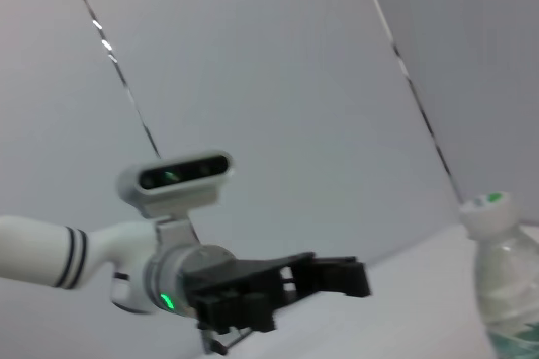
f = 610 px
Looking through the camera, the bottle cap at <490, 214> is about 15.6 in away.
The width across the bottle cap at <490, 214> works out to 1.3 in.
